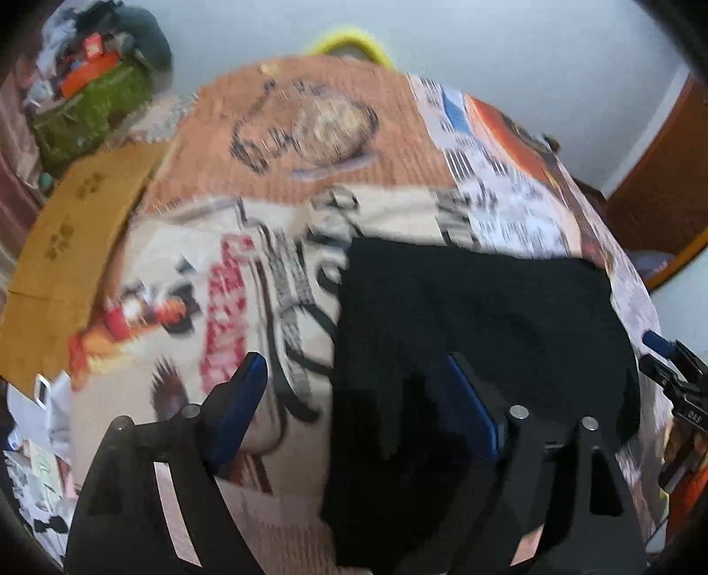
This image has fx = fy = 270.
**Question:** What's the distance from my viewpoint to the spot at (x=386, y=262)?
[1] 21.1 centimeters
[2] 12.5 centimeters
[3] 7.4 centimeters
**Answer:** [1] 21.1 centimeters

**Question:** From the camera's point of view, how much farther is the spot at (x=412, y=244) than the spot at (x=399, y=318)?
[1] 1.9 centimeters
[2] 3.9 centimeters
[3] 7.8 centimeters
[4] 0.9 centimeters
**Answer:** [2] 3.9 centimeters

**Question:** From this vantage point, how far off is the spot at (x=507, y=423)?
[1] 12.6 centimeters
[2] 24.1 centimeters
[3] 6.6 centimeters
**Answer:** [3] 6.6 centimeters

**Question:** Distance of the spot at (x=336, y=224) from the lens?
[1] 17.7 centimeters
[2] 25.1 centimeters
[3] 35.4 centimeters
**Answer:** [2] 25.1 centimeters

**Question:** Tell me the distance from the viewpoint to the spot at (x=382, y=64).
[1] 90.4 centimeters
[2] 48.6 centimeters
[3] 26.1 centimeters
**Answer:** [1] 90.4 centimeters

**Question:** Where along the depth axis is the spot at (x=526, y=161), counting from the camera?
[1] 13.0 centimeters
[2] 39.6 centimeters
[3] 7.4 centimeters
[4] 22.7 centimeters
**Answer:** [2] 39.6 centimeters

**Question:** Please give distance of the spot at (x=382, y=64) from the spot at (x=526, y=161).
[1] 92.3 centimeters
[2] 44.0 centimeters
[3] 21.0 centimeters
**Answer:** [1] 92.3 centimeters

